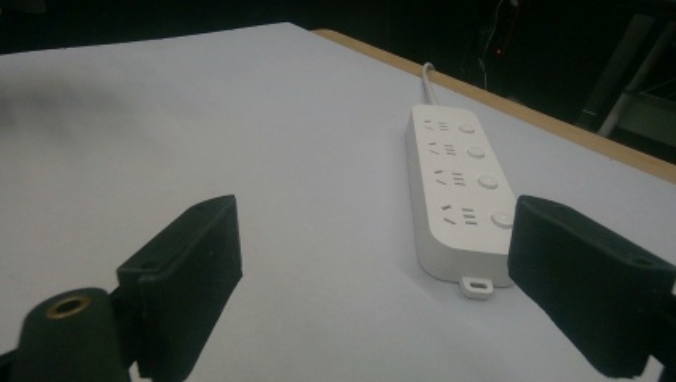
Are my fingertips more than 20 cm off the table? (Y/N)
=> N
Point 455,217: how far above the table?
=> 3.2 cm
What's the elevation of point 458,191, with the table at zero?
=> 3.1 cm
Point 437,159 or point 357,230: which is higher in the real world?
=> point 437,159
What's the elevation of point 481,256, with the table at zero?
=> 2.8 cm
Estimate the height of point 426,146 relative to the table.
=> 3.1 cm
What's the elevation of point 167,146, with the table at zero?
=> 0.0 cm
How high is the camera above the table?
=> 17.9 cm
